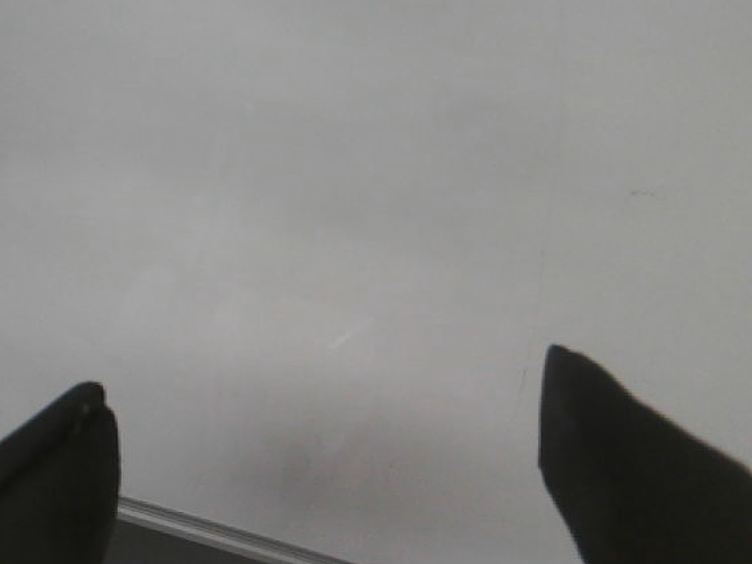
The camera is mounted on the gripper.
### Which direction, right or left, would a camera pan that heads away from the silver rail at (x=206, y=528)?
right

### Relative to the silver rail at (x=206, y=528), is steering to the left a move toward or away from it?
toward

